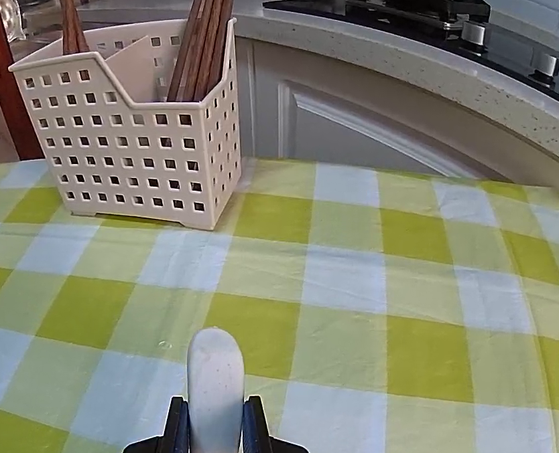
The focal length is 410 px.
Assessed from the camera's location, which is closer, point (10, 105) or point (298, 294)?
point (298, 294)

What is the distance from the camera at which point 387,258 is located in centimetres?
29.8

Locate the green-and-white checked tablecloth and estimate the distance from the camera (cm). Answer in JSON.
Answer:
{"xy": [413, 304], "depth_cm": 26.5}

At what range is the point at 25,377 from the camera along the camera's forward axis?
20.8 cm

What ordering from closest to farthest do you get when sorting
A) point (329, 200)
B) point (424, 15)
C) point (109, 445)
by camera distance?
point (109, 445) → point (329, 200) → point (424, 15)

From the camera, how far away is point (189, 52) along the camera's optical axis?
280 mm

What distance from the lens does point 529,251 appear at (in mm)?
315

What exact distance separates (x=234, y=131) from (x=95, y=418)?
0.772ft

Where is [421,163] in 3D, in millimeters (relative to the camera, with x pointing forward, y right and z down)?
(524, 188, -88)

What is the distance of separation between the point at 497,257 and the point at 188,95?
268 millimetres

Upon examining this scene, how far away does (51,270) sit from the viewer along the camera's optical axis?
28.1 centimetres

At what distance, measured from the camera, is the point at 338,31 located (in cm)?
48.9

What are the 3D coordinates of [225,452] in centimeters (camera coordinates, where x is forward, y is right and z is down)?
(11.0, -1.5, 6.7)

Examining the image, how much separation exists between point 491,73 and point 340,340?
0.367m

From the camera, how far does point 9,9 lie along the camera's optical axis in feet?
7.988

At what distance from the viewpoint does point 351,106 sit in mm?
571

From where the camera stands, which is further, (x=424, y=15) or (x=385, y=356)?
(x=424, y=15)

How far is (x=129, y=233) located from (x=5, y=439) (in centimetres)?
18.4
